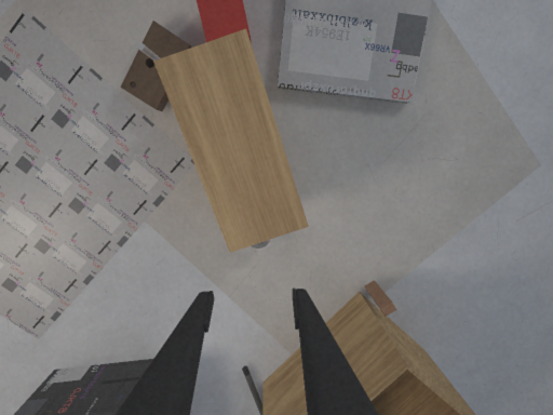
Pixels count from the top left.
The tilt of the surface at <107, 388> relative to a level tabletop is 90 deg.
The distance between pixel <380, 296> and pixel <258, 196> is 7.8 inches.
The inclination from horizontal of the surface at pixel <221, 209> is 0 deg.
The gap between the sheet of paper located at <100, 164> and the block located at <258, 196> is 0.8 inches.
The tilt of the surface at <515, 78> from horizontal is 0 deg.
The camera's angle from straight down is 13 deg.
